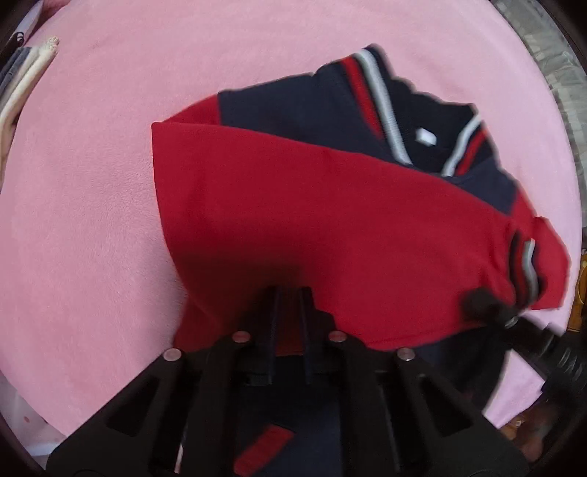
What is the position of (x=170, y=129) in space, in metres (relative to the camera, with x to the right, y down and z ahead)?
(-0.088, -0.076, 0.133)

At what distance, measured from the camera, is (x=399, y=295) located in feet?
0.467

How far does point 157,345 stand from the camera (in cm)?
12.8

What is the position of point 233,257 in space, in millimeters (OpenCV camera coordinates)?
(-35, 13, 133)

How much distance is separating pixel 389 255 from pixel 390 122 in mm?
111

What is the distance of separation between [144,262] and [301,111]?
6.12 inches

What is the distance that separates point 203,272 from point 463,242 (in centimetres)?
20.8

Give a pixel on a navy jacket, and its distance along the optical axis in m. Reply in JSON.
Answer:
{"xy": [294, 106], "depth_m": 0.149}

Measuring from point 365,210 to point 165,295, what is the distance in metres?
0.146

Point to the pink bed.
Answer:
[92,184]

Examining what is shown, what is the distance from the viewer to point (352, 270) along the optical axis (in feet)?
0.462

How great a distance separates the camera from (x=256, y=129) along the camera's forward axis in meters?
0.145

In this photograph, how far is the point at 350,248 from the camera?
142 millimetres

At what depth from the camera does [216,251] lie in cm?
13.2

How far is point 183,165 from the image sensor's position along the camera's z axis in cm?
13.2

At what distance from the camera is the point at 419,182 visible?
150mm
